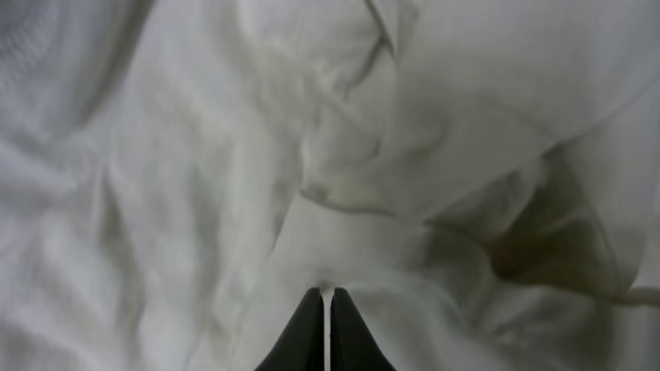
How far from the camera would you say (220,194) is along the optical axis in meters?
0.111

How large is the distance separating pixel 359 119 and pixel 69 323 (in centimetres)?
11.1

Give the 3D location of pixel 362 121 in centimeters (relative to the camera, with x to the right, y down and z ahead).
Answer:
(1.0, -2.1, 11.0)

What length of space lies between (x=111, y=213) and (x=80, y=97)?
3.7cm

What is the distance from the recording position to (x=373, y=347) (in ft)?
0.204

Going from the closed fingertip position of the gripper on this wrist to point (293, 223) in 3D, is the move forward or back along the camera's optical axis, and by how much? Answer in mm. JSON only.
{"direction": "forward", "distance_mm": 22}

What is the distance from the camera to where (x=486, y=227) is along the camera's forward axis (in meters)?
0.117

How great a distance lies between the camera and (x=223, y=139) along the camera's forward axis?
0.350ft

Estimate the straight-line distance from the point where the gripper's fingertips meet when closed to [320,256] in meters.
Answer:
0.025

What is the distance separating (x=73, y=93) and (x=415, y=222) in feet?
0.379

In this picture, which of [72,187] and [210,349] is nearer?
[72,187]

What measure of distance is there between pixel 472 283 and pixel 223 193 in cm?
9.3

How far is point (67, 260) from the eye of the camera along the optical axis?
0.330 feet

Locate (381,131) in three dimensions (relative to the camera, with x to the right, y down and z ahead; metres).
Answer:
(0.017, -0.018, 0.111)

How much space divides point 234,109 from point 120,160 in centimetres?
3.9

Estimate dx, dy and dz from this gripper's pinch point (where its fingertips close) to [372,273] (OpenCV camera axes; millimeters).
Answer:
(16, -3, 23)

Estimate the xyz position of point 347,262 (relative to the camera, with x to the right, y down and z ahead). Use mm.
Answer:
(6, 27, 118)

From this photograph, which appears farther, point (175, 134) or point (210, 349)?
point (210, 349)

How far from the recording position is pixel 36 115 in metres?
0.101

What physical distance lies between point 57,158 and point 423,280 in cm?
12.7

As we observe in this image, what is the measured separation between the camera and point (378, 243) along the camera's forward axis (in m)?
0.116

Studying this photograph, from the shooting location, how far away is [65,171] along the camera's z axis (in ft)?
0.347

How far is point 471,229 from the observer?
116 mm

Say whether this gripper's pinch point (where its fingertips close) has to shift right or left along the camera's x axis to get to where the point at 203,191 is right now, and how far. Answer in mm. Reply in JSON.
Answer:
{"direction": "left", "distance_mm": 41}
